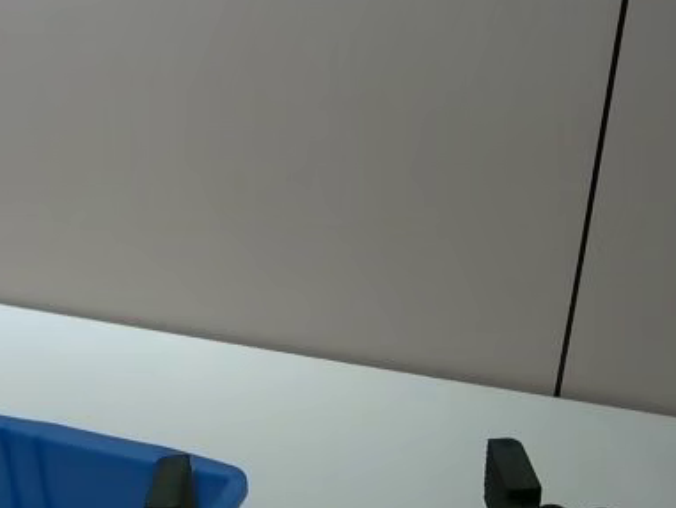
1. What is the depth value of the point at [503, 341]?
about 0.573 metres
2. What is the depth value of the point at [476, 247]?
about 0.553 metres
3. What is the depth value of the point at [194, 29]?
about 0.547 metres
4. What is the depth value of the point at [208, 398]?
about 0.546 metres
